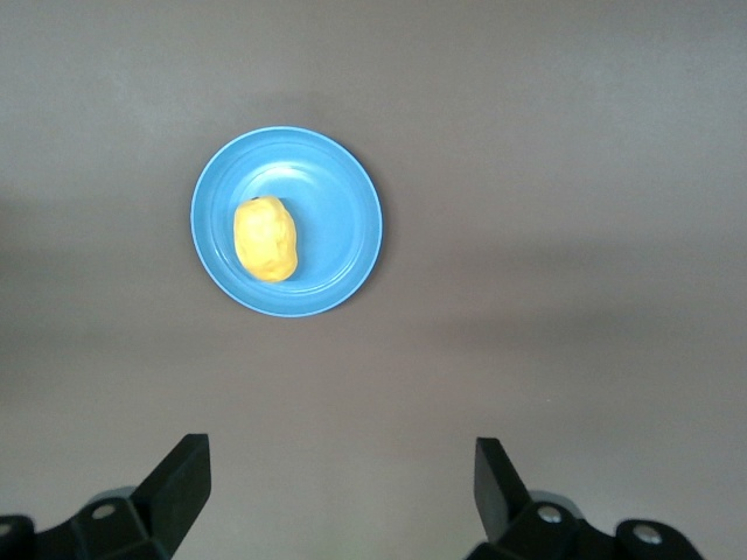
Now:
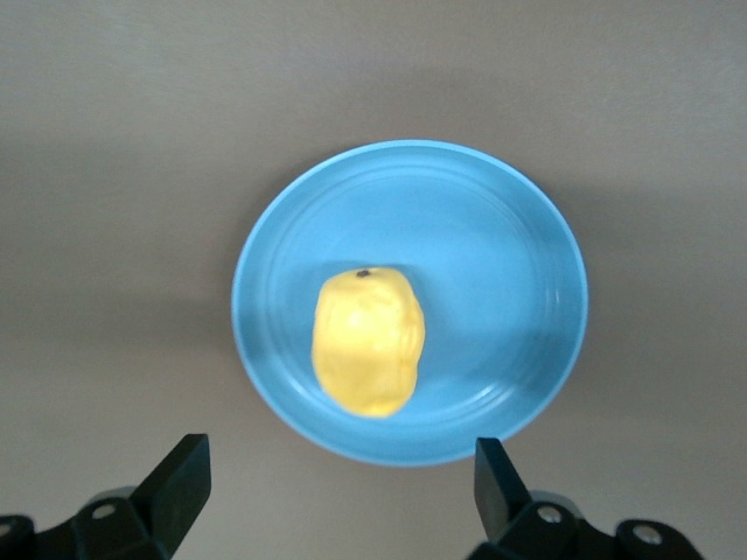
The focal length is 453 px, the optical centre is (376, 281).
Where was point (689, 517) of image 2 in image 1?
[489, 346]
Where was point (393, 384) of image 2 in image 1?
[276, 256]
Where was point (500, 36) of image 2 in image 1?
[313, 73]
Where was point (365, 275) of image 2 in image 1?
[256, 199]
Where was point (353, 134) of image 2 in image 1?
[247, 130]
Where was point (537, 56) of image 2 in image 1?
[334, 80]
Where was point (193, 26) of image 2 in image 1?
[160, 84]
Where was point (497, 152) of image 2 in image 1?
[323, 131]
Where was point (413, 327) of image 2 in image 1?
[282, 222]
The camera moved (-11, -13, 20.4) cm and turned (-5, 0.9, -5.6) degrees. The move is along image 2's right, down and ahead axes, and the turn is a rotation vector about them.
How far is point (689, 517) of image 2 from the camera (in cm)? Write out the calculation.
In image 1: (489, 346)
Lens distortion: small
Corrected for the turn = (489, 346) rotated by (5, -0.9, 5.6) degrees = (476, 316)
Shift in x = 476 − 689 = -213 px
Pixels from centre = 476 − 376 = 100 px
Depth = (focal length × move right − pixels from centre × move ahead) / shift = (453 × (-11) − 100 × 20.4) / (-213) = (-4983 − 2040) / (-213) = -7023 / (-213) = 33.0 cm
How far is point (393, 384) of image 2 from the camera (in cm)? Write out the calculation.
In image 1: (276, 256)
Lens distortion: small
Corrected for the turn = (276, 256) rotated by (5, -0.9, 5.6) degrees = (272, 206)
Shift in y = 206 − 384 = -178 px
Pixels from centre = 206 − 281 = -75 px
Depth = (focal length × move down − pixels from centre × move ahead) / shift = (453 × (-13) − (-75) × 20.4) / (-178) = (-5889 − (-1530)) / (-178) = -4359 / (-178) = 24.5 cm
